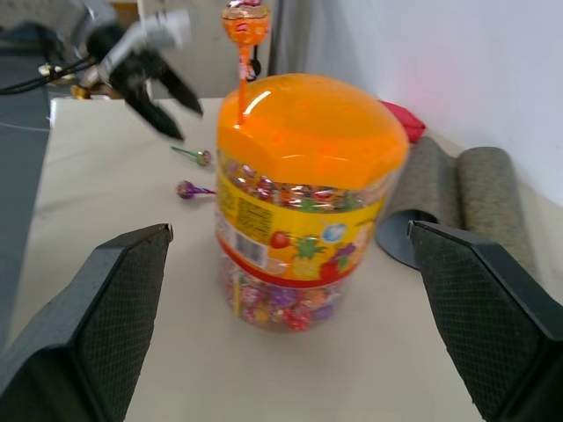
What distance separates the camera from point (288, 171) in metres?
0.224

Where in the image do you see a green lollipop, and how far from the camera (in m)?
(194,155), 0.534 m

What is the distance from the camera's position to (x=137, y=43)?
1.155 ft

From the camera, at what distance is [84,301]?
0.061 m

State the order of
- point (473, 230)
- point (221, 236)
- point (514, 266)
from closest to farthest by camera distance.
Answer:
point (514, 266)
point (221, 236)
point (473, 230)

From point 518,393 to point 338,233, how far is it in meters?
0.197

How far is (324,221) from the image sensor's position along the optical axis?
0.247 m

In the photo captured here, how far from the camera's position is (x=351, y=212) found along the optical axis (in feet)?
0.808

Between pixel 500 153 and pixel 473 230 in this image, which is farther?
pixel 500 153

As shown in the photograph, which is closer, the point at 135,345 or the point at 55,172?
the point at 135,345

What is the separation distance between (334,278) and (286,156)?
0.123 metres

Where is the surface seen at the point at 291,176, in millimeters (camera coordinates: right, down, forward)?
(10, -22, 225)

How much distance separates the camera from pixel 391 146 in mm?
233

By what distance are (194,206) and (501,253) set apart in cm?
41.8

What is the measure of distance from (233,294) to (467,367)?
271 millimetres

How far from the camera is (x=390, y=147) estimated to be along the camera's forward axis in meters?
0.232

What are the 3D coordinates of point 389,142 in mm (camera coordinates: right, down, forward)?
(77, -45, 233)

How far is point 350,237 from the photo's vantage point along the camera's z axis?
0.265m
